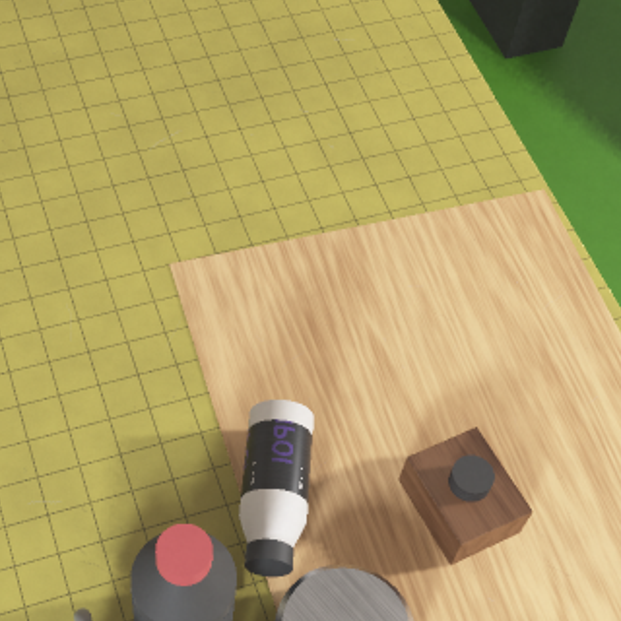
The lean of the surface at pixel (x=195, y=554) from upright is 90 deg.
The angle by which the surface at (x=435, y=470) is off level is 0 deg.
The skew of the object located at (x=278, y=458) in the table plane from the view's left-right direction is 87 deg.
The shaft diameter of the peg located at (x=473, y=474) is 2.7 centimetres.
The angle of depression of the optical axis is 56 deg.
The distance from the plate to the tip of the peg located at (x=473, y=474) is 1.3 centimetres.
